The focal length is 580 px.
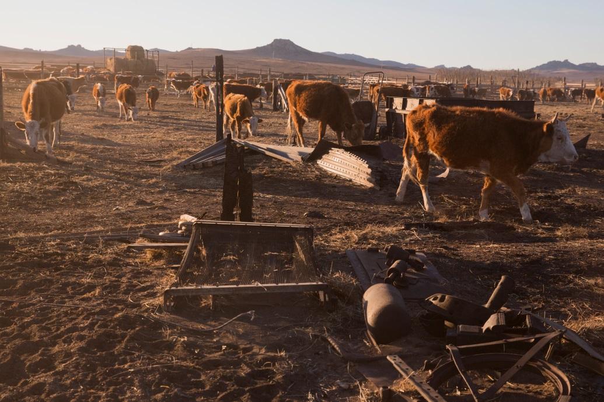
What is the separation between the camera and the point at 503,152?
856 centimetres

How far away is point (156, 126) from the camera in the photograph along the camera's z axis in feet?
71.6

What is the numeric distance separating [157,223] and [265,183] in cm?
334

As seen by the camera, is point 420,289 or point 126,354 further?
point 420,289

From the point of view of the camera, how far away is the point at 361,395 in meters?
4.03

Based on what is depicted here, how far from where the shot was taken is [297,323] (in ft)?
17.0

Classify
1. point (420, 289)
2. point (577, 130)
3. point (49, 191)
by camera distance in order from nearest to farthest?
point (420, 289) < point (49, 191) < point (577, 130)

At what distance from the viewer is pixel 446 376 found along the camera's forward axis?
4.00 m

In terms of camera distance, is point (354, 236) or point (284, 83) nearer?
point (354, 236)

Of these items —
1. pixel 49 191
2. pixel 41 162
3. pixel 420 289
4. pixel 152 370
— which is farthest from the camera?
pixel 41 162

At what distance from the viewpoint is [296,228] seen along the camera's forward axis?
650cm

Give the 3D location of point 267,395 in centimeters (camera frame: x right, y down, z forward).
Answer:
(-24, 136, 407)

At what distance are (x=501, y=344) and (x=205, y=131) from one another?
17.8 metres

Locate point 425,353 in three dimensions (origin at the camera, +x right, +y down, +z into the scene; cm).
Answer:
(99, 122, 466)

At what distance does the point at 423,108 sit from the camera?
955 cm

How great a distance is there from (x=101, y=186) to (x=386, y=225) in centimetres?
555

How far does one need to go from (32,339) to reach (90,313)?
60cm

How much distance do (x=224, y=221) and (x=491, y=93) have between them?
166ft

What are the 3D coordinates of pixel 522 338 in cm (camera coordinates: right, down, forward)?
(154, 97, 407)

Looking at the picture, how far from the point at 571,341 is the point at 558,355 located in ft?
0.48

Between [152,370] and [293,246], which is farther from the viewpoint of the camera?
[293,246]

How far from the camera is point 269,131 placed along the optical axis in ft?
67.6

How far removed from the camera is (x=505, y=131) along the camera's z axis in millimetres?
8680
